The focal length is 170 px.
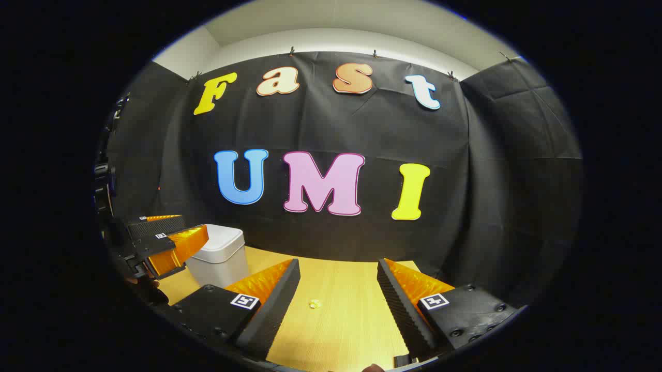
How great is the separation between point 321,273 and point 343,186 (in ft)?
1.61

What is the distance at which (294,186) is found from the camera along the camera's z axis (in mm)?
759

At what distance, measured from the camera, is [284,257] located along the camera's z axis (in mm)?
832

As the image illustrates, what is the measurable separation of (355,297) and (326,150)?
74.6 centimetres

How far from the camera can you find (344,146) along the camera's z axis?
73.2 centimetres

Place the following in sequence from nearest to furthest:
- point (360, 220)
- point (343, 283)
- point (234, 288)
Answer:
point (234, 288) < point (343, 283) < point (360, 220)

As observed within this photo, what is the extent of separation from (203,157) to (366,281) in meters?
1.16

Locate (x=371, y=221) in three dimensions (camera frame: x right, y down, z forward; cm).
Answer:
(18.8, 17.7, 78.9)

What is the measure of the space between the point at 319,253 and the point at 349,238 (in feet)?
0.64

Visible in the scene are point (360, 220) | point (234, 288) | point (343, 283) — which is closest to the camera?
point (234, 288)

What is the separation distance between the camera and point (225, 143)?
71.7 cm

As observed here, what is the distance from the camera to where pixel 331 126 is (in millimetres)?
720

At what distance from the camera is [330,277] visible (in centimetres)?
68.9

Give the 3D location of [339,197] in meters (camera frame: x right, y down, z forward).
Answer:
(0.028, 0.038, 0.764)

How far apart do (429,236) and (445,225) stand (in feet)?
0.40

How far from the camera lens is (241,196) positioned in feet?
2.54

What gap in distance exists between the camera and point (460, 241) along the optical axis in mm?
750

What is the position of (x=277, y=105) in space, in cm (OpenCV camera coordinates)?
(-28.2, -49.6, 70.8)

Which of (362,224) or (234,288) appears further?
(362,224)

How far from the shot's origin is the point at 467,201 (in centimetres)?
72.9

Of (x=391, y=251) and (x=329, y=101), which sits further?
(x=391, y=251)

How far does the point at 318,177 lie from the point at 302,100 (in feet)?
1.50

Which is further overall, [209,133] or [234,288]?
[209,133]
